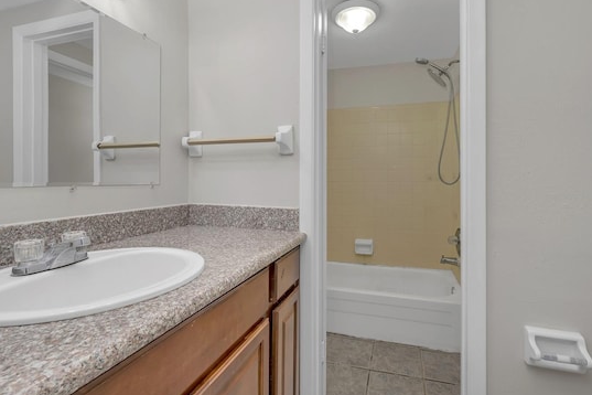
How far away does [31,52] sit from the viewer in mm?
854

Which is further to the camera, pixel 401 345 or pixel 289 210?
pixel 401 345

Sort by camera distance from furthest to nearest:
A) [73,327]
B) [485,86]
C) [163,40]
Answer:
1. [163,40]
2. [485,86]
3. [73,327]

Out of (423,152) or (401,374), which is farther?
(423,152)

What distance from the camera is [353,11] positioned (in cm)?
165

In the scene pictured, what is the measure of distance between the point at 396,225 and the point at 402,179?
45 cm

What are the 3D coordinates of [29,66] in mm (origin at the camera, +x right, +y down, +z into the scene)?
(-769, -383, 853)

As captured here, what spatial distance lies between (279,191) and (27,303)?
84 centimetres

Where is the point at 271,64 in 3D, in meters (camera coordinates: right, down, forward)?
(-0.11, -0.62, 1.27)

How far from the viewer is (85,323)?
48cm

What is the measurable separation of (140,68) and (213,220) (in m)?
0.73

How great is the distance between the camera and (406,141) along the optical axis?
256 cm

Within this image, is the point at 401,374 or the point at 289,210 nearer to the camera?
the point at 289,210

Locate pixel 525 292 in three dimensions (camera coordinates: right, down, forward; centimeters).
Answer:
(84, 35, 97)

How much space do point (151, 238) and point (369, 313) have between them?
1495mm

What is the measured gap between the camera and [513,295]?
3.22ft

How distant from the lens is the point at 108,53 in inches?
42.2

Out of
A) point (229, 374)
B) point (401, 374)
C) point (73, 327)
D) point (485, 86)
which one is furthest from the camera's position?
point (401, 374)

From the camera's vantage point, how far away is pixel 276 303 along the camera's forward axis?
3.25ft

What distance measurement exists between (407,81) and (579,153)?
1895mm

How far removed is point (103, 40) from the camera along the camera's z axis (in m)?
1.05

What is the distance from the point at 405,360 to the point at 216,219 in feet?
4.68

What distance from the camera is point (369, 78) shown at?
8.71ft
